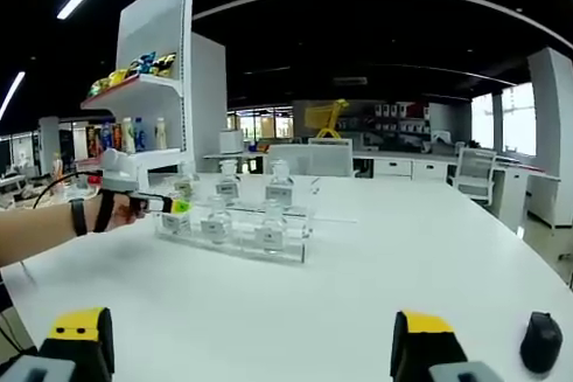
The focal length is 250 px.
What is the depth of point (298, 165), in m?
1.291
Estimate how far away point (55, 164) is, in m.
1.077
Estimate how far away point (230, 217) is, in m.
0.459
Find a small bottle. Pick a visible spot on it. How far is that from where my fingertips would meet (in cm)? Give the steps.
Where the fingertips would meet: at (273, 296), depth ≈ 12.8 cm
Small bottle: at (217, 224), depth ≈ 45.4 cm
Ahead = object depth − fingertip depth = 45.4 − 12.8 = 32.6 cm
Right of the fingertips ≈ -7.6 cm
Down from the fingertips ≈ -0.1 cm
Total distance = √(ahead² + right² + down²) = √(32.6² + (-7.6)² + (-0.1)²) = 33.5 cm
